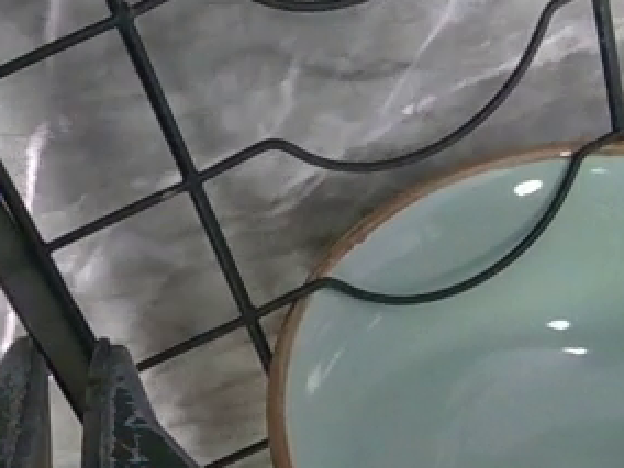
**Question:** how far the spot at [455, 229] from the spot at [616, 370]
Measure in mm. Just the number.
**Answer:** 46

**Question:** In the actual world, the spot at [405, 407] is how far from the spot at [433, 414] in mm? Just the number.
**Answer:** 7

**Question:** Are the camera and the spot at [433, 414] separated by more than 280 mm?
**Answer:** no

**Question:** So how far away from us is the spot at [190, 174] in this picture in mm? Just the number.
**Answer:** 207

